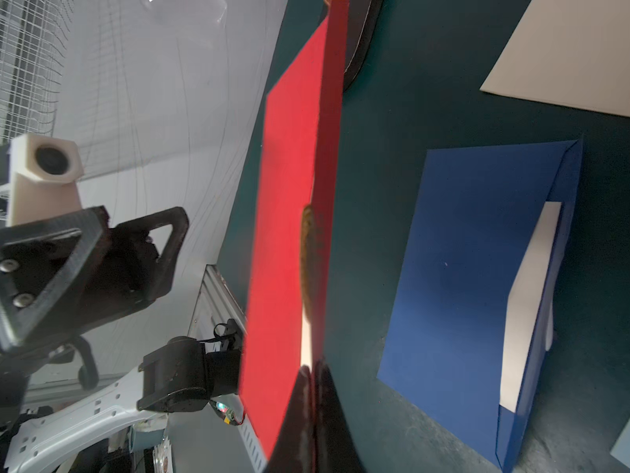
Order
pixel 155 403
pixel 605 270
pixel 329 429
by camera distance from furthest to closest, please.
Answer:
pixel 155 403, pixel 605 270, pixel 329 429

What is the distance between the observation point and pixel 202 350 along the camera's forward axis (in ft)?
1.262

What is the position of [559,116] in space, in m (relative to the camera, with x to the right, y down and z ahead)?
(0.176, -0.081, 0.196)

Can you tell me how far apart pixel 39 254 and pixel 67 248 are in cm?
1.3

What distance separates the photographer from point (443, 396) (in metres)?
0.222

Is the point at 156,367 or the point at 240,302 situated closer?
the point at 156,367

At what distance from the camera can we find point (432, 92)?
0.274 m

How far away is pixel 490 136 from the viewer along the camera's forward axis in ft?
0.743

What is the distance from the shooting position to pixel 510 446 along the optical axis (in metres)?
0.187

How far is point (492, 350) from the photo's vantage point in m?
0.203

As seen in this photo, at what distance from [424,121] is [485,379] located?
0.223 meters

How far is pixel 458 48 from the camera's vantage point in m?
0.260

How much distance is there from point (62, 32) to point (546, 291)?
0.702 meters

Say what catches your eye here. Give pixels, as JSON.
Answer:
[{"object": "red envelope", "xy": [284, 204]}]

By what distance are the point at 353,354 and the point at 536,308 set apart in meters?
0.170

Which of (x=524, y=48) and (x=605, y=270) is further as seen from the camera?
(x=524, y=48)

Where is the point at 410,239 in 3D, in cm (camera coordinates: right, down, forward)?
(9.4, 0.3, 26.4)

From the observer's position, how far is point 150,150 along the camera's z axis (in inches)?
20.45
